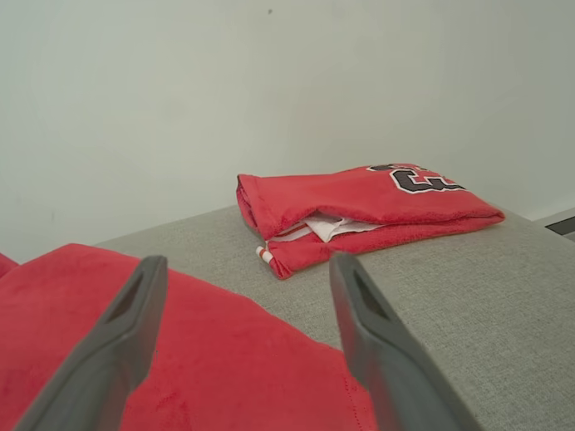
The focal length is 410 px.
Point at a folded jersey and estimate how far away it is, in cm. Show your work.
Position in the image: (362, 203)
Edges: (252, 227), (499, 210)
Apparent size = sqrt((499 - 252)**2 + (227 - 210)**2) = 248 px
Physical size ~ 21.2 cm
Distance = focal length * physical size / apparent size = 410 * 21.2 / 248 = 35.0 cm
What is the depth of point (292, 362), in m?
0.21
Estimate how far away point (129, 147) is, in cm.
58.6
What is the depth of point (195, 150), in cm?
60.8
